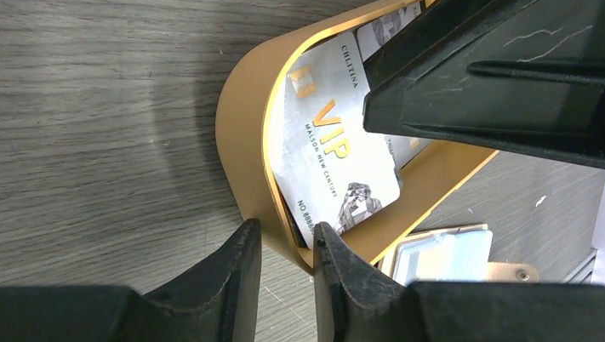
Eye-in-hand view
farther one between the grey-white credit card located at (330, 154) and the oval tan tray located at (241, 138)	the grey-white credit card
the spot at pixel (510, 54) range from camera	4.4 in
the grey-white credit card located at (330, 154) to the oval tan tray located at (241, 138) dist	1.8 in
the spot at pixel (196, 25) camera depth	5.4 in
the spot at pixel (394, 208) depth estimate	7.5 in
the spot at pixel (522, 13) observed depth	4.1 in
